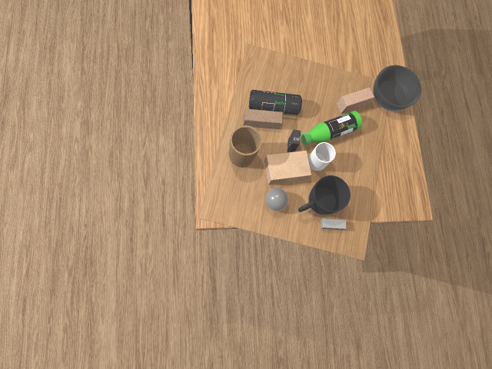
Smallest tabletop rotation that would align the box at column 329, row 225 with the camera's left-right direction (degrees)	3
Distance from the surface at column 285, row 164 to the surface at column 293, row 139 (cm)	6.5
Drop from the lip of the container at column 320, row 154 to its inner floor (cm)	7.0
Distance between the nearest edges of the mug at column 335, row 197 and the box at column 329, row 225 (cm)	1.0
